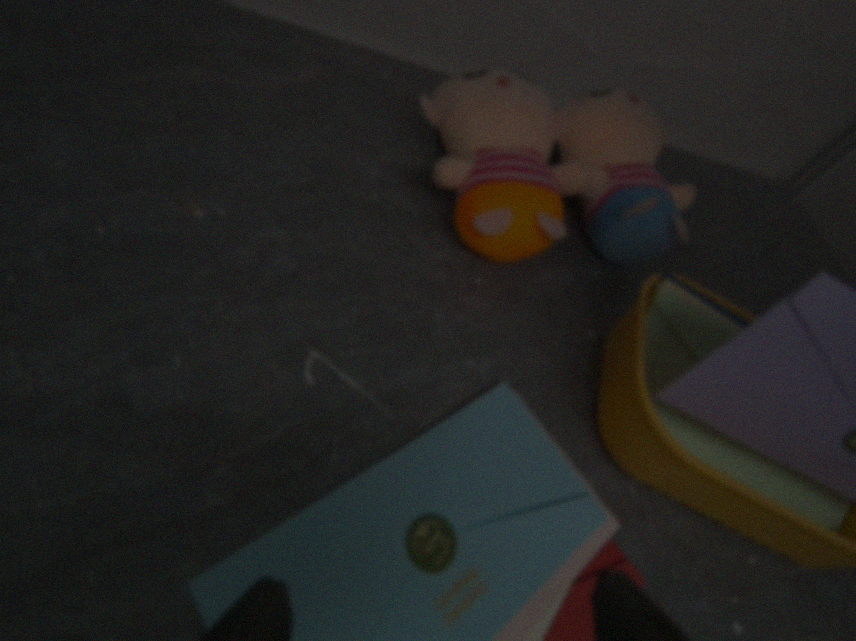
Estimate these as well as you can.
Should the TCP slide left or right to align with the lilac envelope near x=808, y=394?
For alignment with the lilac envelope near x=808, y=394, the direction of travel is right.

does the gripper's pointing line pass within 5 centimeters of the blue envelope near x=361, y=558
No

